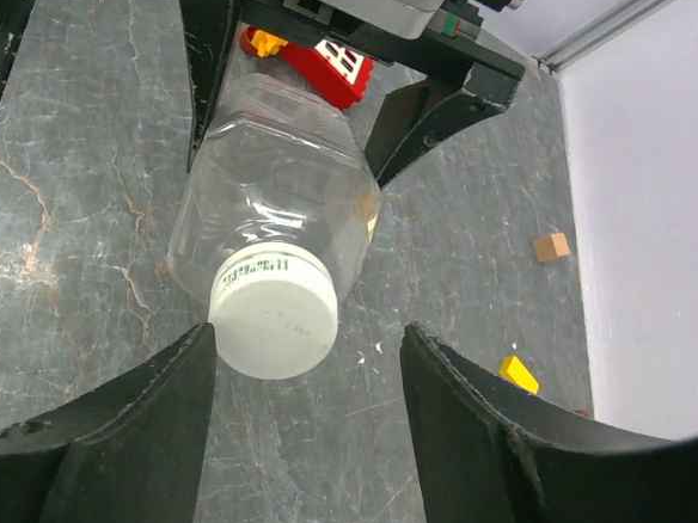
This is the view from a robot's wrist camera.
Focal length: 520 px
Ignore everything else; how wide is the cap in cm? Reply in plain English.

Close to 3.8 centimetres.

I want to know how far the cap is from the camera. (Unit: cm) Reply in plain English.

Its depth is about 15.3 centimetres.

